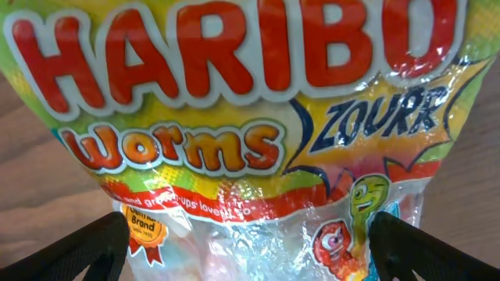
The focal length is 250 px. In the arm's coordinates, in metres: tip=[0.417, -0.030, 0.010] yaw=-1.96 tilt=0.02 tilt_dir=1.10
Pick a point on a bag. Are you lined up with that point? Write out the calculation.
Bag: at (258, 117)
Spot straight below the gripper: (247, 232)
Offset right in the image ≈ 0.002 m
Offset up in the image ≈ 0.050 m
Image right, in the arm's axes = (cos(yaw), sin(yaw)) = (cos(-1.96), sin(-1.96)) = (-0.379, -0.925)
Image up, in the arm's axes = (-sin(yaw), cos(yaw)) = (0.925, -0.379)
Move = offset right · image right + offset up · image up = 0.002 · (-0.379, -0.925) + 0.050 · (0.925, -0.379) = (0.045, -0.021) m
Goal = tip + move = (0.417, -0.030) + (0.045, -0.021) = (0.462, -0.051) m
Length of the move = √(0.045² + (-0.021)²) = 0.050 m
Lined up (within 0.02 m)? 0.050 ≥ 0.02, so no
